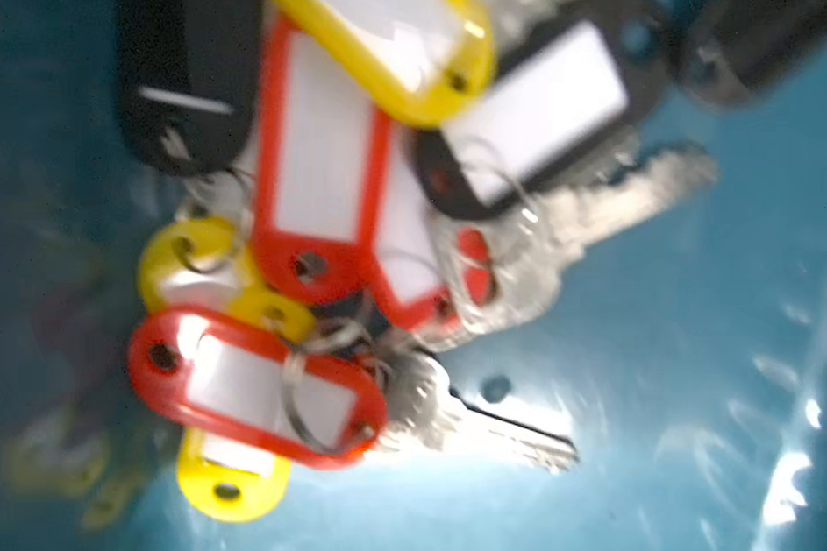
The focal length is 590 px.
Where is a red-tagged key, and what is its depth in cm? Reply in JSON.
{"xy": [201, 359], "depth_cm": 10.5}
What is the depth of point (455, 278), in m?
0.106
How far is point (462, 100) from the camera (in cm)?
9.0
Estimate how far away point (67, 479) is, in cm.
8.9
